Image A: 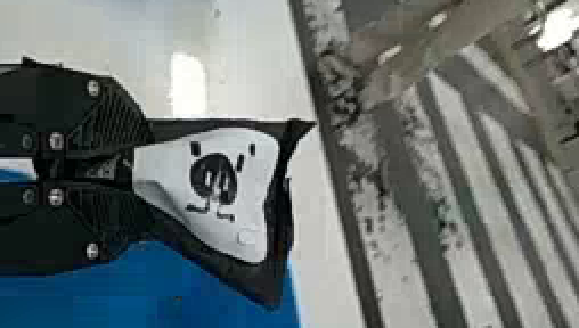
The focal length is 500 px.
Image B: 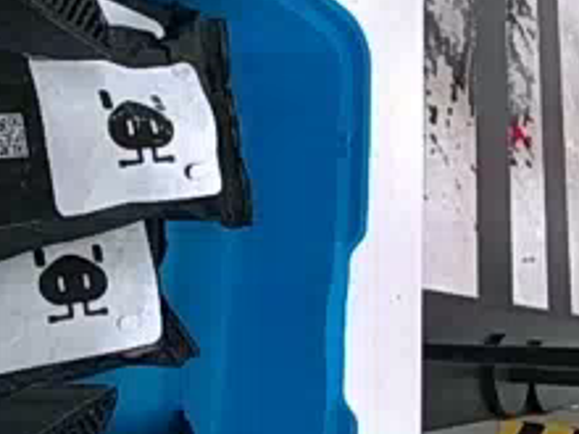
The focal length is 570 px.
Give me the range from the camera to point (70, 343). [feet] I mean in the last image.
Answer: 0.7 ft.
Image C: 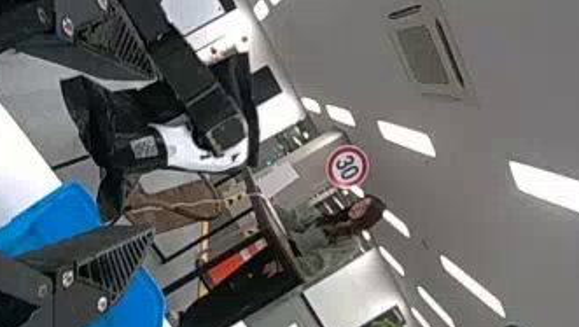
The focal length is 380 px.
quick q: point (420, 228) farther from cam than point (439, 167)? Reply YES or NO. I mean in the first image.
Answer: NO.
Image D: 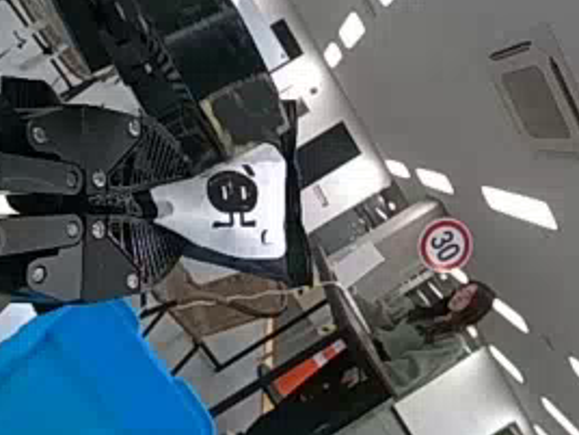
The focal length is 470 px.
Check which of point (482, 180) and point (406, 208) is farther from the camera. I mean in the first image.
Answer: Point (482, 180).
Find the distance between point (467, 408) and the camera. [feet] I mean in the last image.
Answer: 23.0 ft.
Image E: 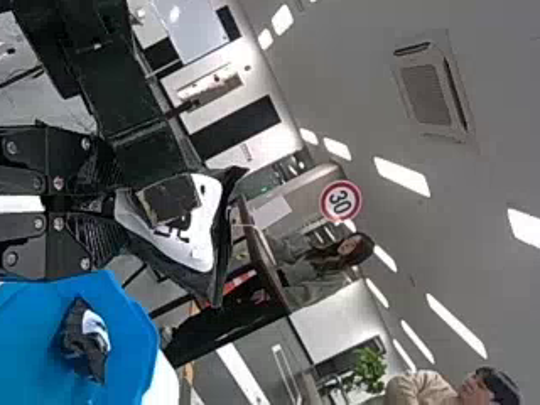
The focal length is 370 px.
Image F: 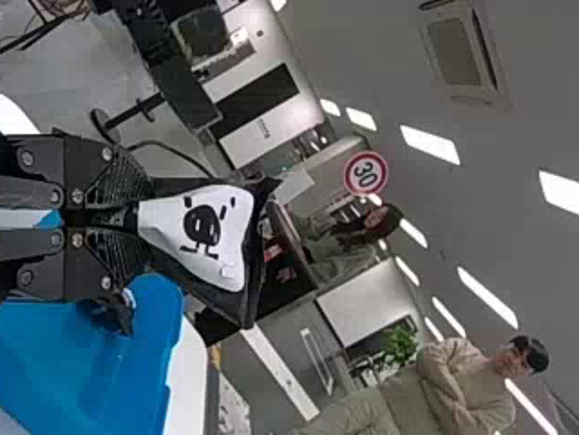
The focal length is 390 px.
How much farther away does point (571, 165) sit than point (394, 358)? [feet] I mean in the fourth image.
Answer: 2.0 ft.
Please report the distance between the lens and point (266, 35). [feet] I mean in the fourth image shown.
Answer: 21.7 ft.
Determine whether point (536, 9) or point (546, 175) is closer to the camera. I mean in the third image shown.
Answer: Point (536, 9).
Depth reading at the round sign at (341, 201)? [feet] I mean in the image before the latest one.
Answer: 13.0 ft.
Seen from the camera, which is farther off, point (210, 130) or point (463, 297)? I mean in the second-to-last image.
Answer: Point (210, 130).
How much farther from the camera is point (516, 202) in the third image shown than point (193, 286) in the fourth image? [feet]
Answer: 4.2 ft.
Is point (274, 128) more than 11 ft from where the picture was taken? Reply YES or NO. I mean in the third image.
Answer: YES.
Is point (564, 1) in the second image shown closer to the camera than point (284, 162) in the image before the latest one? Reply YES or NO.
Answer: YES.
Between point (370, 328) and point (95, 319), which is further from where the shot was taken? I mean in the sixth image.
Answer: Point (370, 328).
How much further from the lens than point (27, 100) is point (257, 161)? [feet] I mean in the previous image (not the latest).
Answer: 15.4 ft.
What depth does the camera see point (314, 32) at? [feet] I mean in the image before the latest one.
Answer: 14.9 ft.
